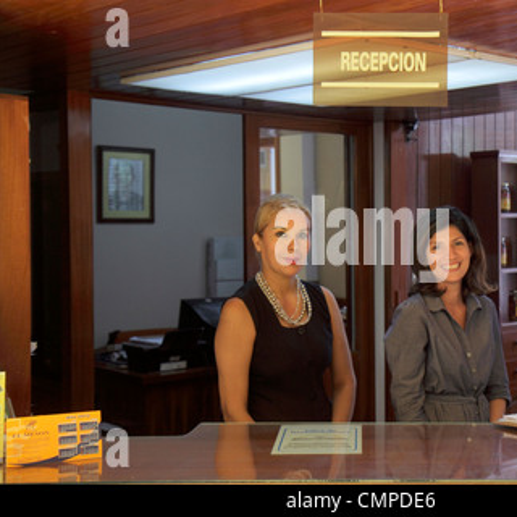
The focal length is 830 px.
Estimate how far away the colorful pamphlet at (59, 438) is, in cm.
198.5
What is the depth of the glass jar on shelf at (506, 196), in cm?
584.0
